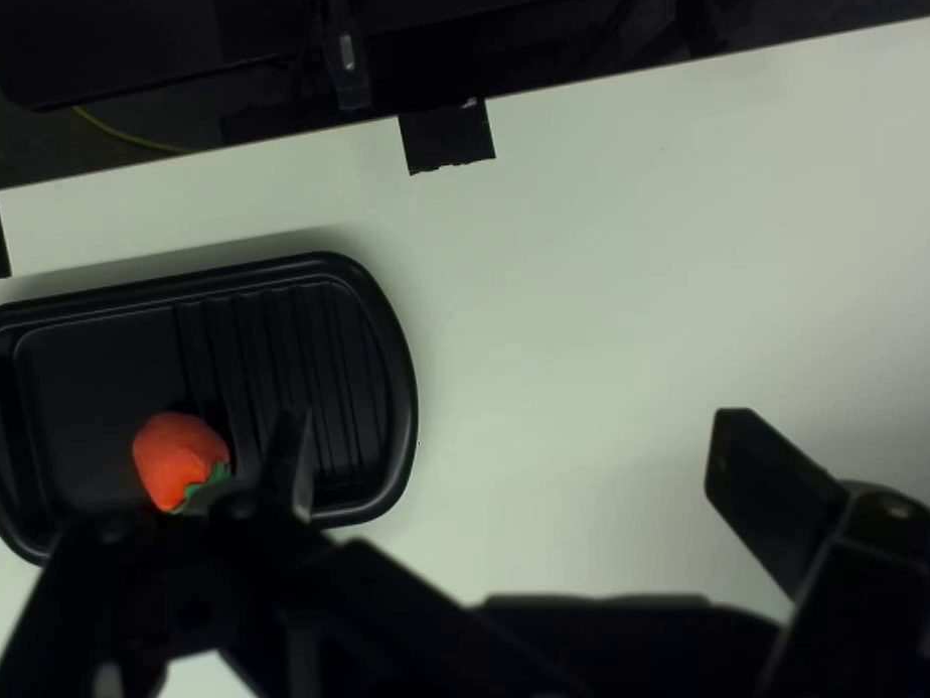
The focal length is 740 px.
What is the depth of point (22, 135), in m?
1.21
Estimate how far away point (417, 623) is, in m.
0.08
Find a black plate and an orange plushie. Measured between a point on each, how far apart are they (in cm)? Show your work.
Black plate: pixel (227, 343), depth ≈ 42.6 cm
Orange plushie: pixel (179, 447), depth ≈ 39.6 cm
Offset in the image plane ≈ 5.9 cm
Depth offset = 42.6 − 39.6 = 3.0 cm
Straight-line distance = √(offset in the image plane² + depth offset²) = √(5.9² + 3.0²) = 6.6 cm
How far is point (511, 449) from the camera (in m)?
0.43
